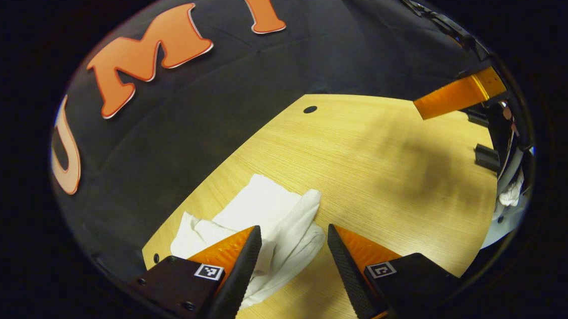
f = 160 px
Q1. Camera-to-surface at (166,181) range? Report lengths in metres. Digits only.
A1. 0.371

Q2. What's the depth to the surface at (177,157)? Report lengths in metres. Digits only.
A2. 0.378

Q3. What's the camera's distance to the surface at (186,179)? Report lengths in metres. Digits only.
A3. 0.418

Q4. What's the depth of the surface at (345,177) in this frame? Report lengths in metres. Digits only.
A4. 0.254

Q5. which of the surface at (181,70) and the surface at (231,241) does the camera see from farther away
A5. surface at (181,70)

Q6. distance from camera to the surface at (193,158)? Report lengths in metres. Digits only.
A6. 0.417

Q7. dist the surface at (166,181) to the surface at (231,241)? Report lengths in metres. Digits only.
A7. 0.403

